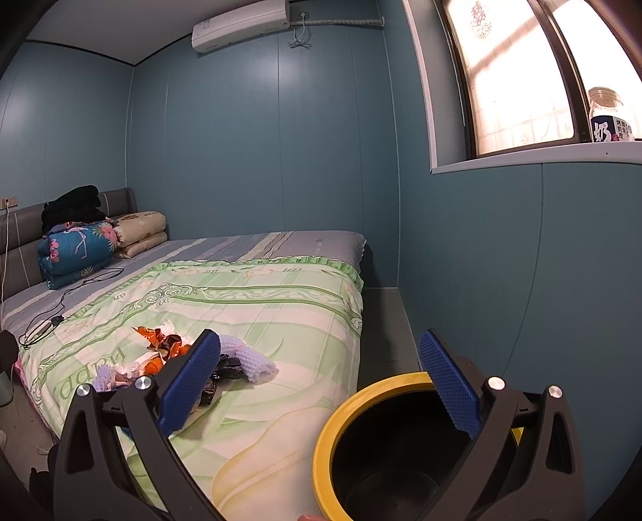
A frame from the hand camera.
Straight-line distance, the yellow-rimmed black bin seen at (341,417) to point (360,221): 1.65 metres.
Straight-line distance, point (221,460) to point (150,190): 2.61 metres.
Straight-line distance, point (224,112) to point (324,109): 0.86 metres.
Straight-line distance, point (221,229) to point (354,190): 1.17 metres.
